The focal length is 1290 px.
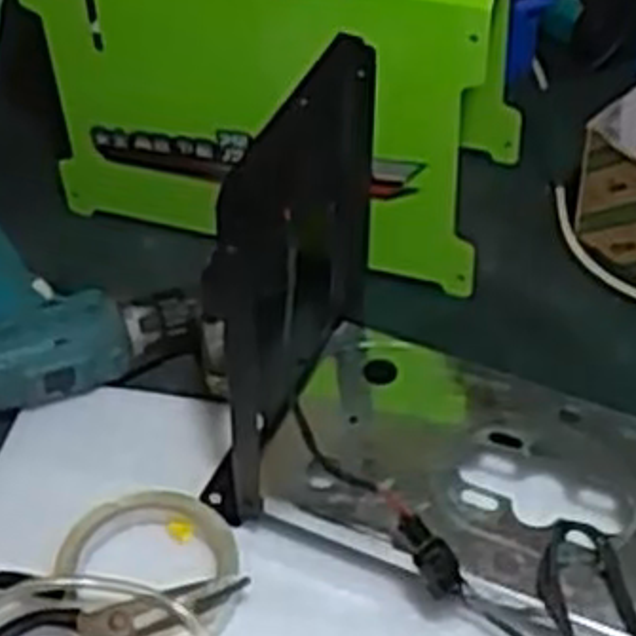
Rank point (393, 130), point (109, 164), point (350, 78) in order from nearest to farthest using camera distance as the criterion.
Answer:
point (350, 78) → point (393, 130) → point (109, 164)

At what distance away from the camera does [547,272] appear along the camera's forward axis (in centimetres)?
88.7

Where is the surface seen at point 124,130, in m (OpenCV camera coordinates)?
(-0.130, -0.126, 0.855)

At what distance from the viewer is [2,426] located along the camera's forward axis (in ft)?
2.63

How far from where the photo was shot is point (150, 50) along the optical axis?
0.80 metres

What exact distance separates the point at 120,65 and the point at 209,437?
9.75 inches

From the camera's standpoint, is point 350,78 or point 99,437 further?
point 99,437

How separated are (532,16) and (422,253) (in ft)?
0.84

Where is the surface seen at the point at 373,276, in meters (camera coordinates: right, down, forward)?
(0.037, -0.029, 0.874)

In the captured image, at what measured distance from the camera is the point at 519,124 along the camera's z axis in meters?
0.93

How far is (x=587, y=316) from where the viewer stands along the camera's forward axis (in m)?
0.85

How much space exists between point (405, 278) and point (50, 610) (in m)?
0.32

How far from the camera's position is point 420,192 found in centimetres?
80.9

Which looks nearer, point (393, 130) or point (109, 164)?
point (393, 130)

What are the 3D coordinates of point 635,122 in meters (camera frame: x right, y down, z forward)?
(0.217, -0.134, 0.876)

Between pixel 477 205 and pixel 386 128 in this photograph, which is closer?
pixel 386 128

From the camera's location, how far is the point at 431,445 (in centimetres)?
76.1

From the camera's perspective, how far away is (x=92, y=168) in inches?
35.18

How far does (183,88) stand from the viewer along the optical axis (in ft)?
2.66

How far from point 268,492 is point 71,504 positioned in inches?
4.70

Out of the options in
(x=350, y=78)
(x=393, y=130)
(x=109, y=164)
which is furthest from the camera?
(x=109, y=164)

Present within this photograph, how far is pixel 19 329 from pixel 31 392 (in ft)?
0.13

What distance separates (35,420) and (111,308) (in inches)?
3.22
